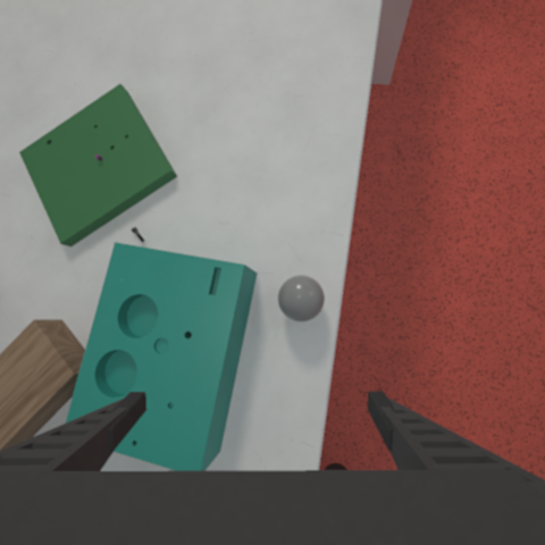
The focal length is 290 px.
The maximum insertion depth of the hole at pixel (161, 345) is 0.3 cm.
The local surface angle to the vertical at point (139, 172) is 90 deg.
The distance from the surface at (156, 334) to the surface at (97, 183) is 19.5 cm.
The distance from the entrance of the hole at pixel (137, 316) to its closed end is 1.2 cm.
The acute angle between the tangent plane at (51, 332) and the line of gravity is 1 deg.
